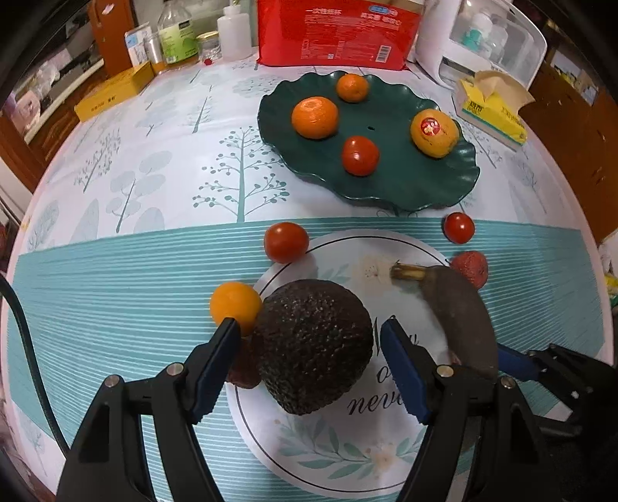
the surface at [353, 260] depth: 6.6 inches
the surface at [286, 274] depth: 6.4 inches
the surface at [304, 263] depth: 6.5 inches
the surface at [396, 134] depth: 8.8 inches
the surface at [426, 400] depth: 2.3 inches
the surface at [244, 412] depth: 4.9 inches
